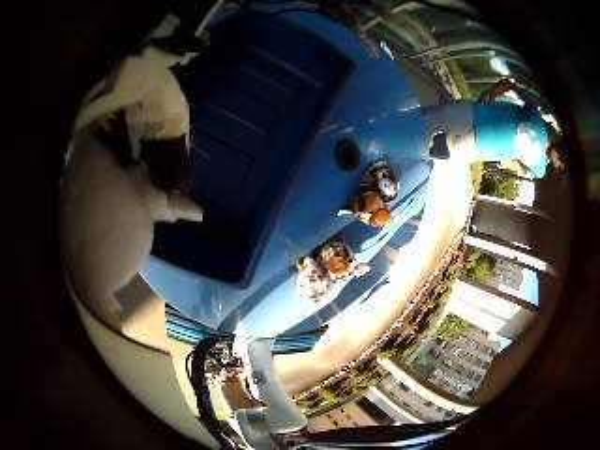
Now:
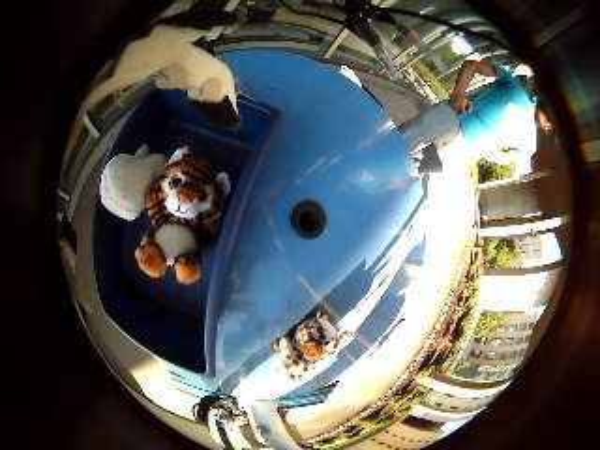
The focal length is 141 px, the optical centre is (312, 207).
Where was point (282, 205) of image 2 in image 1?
[332, 136]
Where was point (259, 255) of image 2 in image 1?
[306, 173]
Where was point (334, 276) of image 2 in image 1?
hidden
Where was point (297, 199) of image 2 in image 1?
[343, 136]
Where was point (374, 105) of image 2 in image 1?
[407, 85]
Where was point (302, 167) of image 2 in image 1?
[349, 113]
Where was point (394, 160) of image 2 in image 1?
[414, 135]
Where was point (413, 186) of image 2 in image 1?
[421, 165]
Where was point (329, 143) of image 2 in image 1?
[370, 102]
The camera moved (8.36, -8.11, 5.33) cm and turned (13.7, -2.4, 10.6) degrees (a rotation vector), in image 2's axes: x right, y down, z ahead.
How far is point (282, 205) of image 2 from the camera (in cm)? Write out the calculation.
Match in image 1: (332, 136)
Lens distortion: small
Without the rotation = (332, 136) rotated by (-13.7, 2.4, -10.6) degrees = (327, 171)
Disparity in x = 327 - 282 = 45 px
Pixels from centre = 327 - 312 = 15 px
Depth = (focal length * move right - pixels from centre * move ahead) / disparity = (141 * 8.36 - 15 * 5.33) / 45 = (1178.76 - 79.95) / 45 = 1098.81 / 45 = 24.4 cm
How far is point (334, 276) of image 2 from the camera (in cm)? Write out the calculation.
Match in image 1: hidden, so can't triangulate
Depth: about 28.0 cm
